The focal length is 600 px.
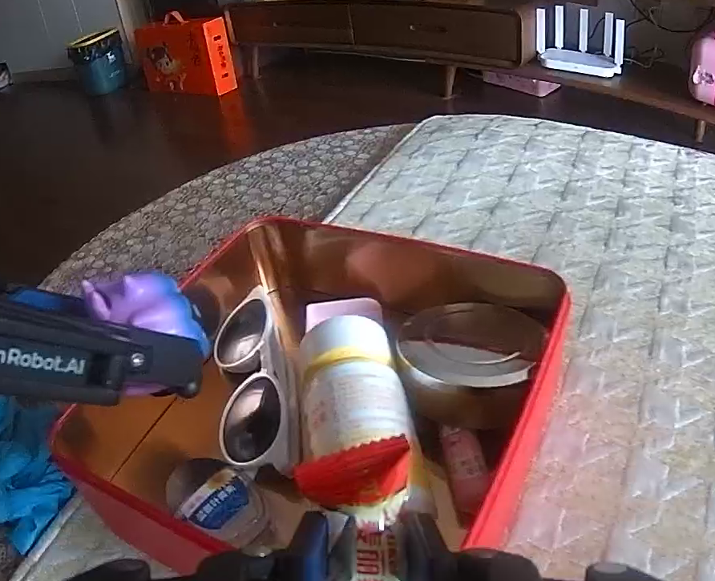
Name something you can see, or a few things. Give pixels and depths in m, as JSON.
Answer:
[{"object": "snack packet", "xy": [365, 561], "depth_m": 0.125}, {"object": "red tin", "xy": [523, 417], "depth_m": 0.209}]

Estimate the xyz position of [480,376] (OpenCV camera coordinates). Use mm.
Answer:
(53, 37, 254)

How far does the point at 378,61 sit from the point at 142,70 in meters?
1.13

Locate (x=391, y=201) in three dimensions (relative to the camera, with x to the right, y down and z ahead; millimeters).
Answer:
(26, -69, 457)

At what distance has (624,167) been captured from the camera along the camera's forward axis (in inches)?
18.15

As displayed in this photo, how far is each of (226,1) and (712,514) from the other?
2324 mm

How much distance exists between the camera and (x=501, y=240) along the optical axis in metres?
0.40

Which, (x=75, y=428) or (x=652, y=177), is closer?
(x=75, y=428)

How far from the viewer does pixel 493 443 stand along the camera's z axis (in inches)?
10.02

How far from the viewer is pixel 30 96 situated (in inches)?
118.94

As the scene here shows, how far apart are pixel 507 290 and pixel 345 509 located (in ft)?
0.60

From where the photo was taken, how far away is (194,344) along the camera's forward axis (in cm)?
21.9

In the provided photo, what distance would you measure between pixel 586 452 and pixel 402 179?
10.89 inches

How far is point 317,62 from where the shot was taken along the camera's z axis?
226.0cm

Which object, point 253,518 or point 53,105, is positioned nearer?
point 253,518

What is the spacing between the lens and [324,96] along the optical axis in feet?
6.55

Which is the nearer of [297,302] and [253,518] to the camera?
[253,518]

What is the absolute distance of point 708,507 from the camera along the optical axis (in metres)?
0.23
